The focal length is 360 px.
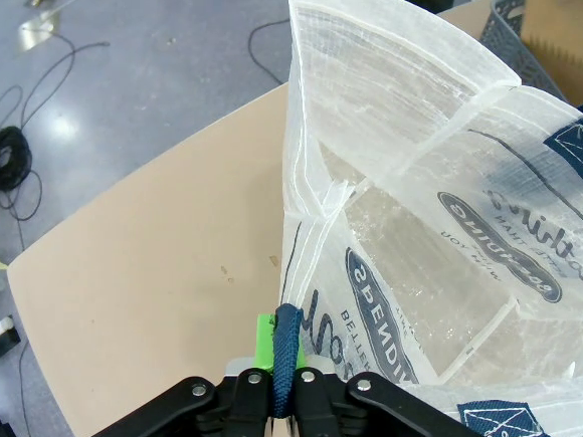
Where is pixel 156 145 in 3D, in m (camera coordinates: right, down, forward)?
(-0.548, -0.301, 1.400)

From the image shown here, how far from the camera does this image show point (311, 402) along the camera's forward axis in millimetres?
92

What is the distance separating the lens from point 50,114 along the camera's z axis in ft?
4.897

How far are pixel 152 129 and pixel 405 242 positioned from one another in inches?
51.81

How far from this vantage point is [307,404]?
0.091 m

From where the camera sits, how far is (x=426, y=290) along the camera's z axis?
358 mm

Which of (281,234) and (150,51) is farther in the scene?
(150,51)

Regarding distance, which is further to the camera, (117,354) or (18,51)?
(18,51)

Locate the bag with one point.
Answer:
[419,213]

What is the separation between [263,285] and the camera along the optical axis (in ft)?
1.309

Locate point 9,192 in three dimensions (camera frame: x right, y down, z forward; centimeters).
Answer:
(-140.2, -14.0, 143.6)

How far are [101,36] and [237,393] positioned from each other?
201.9 centimetres

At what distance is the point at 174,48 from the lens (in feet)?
4.877

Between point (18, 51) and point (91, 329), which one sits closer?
point (91, 329)

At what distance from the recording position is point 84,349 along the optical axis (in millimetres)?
397

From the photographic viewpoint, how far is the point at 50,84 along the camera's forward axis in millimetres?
1531

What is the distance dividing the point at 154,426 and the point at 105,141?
5.260 feet

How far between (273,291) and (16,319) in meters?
1.629
